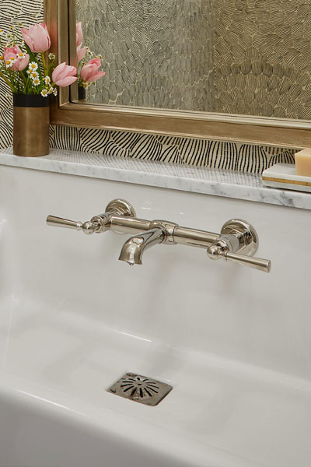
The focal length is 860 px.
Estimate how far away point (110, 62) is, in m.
1.480
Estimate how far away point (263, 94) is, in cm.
136.0
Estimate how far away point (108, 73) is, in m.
1.484
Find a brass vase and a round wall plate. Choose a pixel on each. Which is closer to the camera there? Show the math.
Brass vase: at (31, 124), depth ≈ 149.5 cm
Round wall plate: at (242, 235), depth ≈ 132.9 cm
Comparison: 132.9 < 149.5
Closer: round wall plate
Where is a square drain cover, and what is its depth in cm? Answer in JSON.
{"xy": [141, 389], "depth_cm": 132.0}
